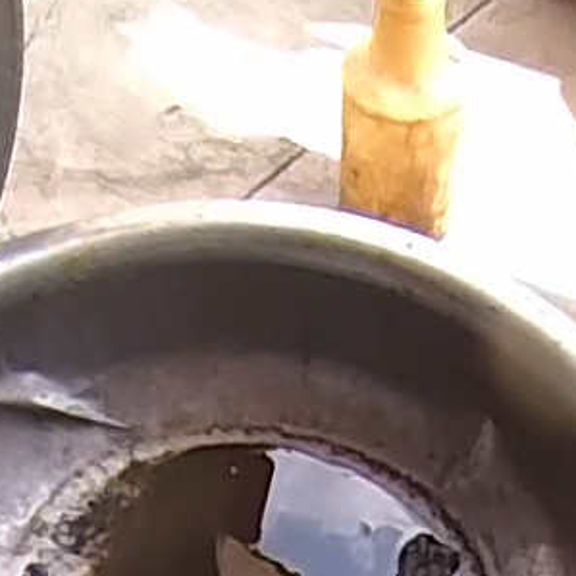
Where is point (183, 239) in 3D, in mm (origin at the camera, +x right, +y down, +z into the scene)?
(-60, -28, 633)

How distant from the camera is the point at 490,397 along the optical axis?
2.053 ft

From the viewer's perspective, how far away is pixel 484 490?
0.643 m

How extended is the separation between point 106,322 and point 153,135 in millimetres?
248

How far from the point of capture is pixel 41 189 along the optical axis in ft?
2.760

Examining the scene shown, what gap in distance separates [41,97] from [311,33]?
0.230 meters

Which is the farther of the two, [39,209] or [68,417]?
[39,209]

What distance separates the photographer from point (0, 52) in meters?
0.618

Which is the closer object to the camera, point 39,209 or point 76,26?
point 39,209

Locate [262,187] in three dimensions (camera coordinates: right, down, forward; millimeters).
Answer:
(-19, -76, 827)

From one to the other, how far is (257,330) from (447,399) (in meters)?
0.124

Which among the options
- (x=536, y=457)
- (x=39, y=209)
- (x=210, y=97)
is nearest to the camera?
(x=536, y=457)

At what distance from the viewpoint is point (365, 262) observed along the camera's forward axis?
628 mm

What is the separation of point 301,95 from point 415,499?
1.267ft

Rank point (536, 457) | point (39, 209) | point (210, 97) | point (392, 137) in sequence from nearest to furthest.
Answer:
point (536, 457), point (392, 137), point (39, 209), point (210, 97)

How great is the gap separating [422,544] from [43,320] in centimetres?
26.1

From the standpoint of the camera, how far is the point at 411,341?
2.105 ft

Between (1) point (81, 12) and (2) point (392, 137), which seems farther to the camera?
(1) point (81, 12)

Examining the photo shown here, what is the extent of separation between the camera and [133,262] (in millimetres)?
634

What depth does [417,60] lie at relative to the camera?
0.659 metres

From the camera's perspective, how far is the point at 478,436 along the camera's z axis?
0.640 metres

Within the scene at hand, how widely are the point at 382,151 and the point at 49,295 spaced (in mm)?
226

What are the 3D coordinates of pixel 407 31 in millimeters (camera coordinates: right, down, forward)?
(71, -151, 641)
